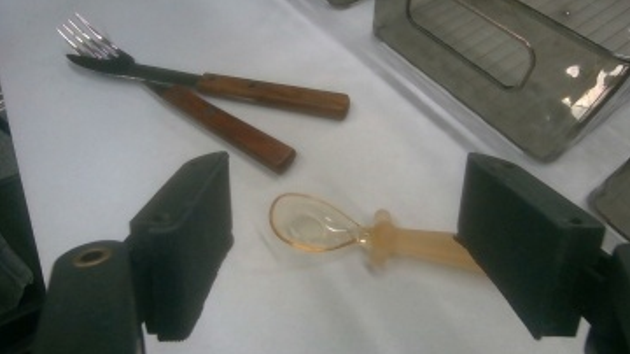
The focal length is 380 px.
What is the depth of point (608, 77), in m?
0.159
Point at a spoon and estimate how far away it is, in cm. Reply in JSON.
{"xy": [310, 225], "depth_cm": 19.6}
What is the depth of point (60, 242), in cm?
19.5
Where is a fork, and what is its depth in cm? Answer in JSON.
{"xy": [97, 49], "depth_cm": 27.6}
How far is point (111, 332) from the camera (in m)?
0.050
